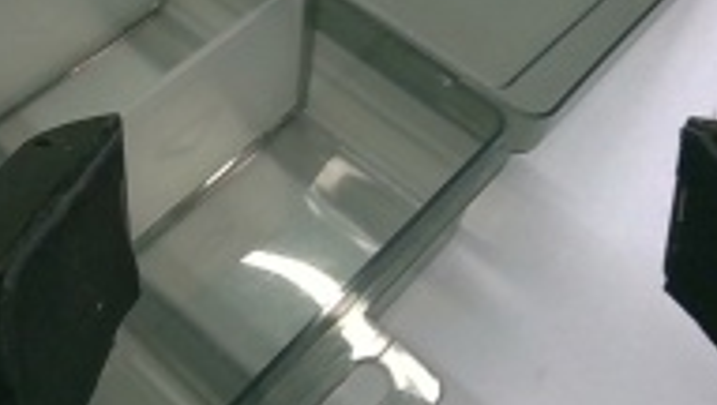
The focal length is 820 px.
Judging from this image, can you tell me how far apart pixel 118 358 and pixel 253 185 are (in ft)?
0.152

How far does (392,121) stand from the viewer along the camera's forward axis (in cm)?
19.2

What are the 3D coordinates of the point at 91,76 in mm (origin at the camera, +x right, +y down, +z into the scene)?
(-65, -31, 194)

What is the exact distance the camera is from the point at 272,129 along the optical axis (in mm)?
188

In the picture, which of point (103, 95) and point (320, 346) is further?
point (103, 95)

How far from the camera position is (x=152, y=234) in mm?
174

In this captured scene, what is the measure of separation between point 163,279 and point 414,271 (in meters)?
0.052

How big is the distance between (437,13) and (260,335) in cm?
10.0

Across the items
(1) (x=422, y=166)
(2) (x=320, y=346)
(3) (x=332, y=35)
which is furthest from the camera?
(1) (x=422, y=166)

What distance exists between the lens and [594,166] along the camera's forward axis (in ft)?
0.638

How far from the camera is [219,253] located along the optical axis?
17.3 cm

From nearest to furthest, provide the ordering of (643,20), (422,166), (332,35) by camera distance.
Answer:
(332,35)
(422,166)
(643,20)

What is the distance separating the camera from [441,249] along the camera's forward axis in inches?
7.09

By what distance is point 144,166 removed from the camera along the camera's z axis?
0.504 feet

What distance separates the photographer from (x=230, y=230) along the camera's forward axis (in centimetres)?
17.6

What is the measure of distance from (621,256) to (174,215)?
3.85 inches

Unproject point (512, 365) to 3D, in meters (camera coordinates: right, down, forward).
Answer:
(0.031, 0.032, 0.168)

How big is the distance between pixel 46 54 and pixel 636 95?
0.144m

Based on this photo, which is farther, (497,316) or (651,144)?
(651,144)

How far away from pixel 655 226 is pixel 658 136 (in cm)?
2.6

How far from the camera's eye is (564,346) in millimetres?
171

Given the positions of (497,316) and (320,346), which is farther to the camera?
(497,316)

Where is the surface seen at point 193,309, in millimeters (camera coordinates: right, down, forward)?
(-33, 21, 166)
